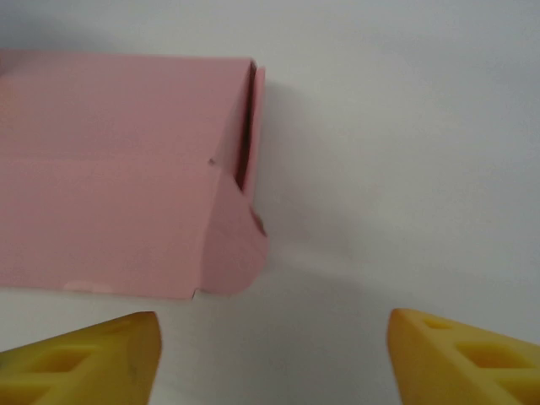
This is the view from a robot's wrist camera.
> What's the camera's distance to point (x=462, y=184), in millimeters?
About 188mm
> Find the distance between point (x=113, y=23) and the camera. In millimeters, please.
About 243mm
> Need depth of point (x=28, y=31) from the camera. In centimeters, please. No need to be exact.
About 24cm
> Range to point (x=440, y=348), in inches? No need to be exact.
About 3in
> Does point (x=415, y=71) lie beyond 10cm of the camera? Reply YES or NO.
YES
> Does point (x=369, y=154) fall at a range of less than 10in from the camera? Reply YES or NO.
YES
